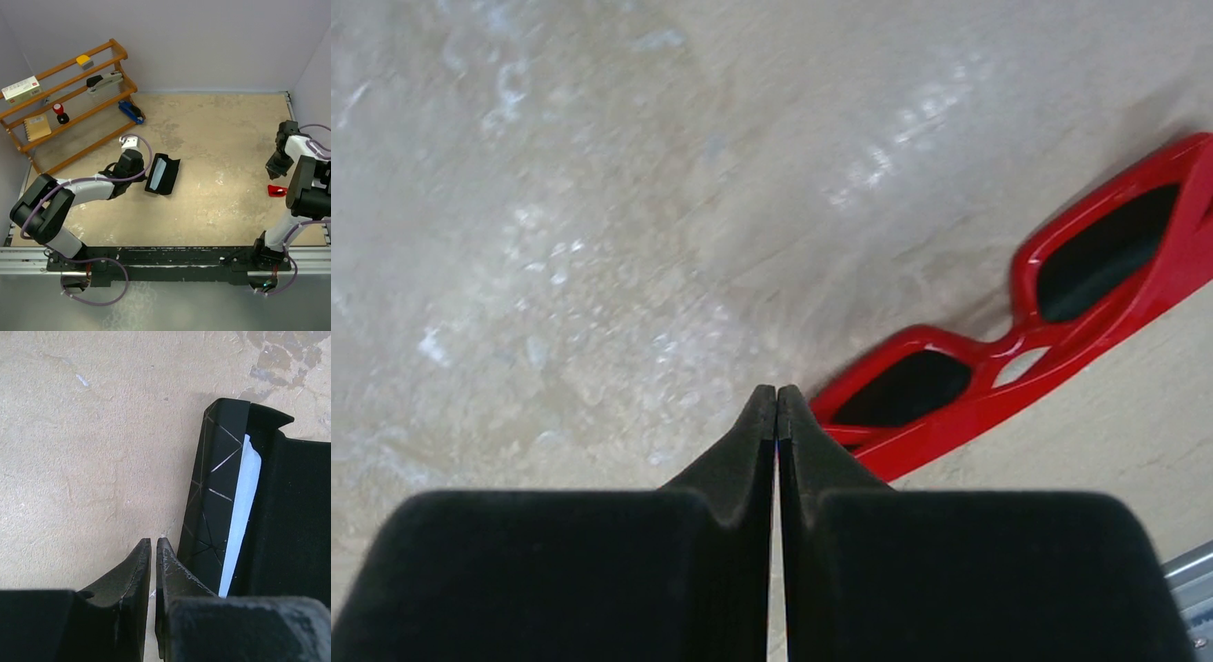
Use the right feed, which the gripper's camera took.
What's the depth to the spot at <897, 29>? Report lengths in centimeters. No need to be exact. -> 12 cm.
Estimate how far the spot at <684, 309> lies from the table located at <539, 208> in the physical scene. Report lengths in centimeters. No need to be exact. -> 5 cm.
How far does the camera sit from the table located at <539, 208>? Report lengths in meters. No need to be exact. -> 0.13 m.
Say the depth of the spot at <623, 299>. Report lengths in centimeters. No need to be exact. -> 15 cm.
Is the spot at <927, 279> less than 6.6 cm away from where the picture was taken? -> No.
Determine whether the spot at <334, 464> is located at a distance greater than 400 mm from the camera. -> No.
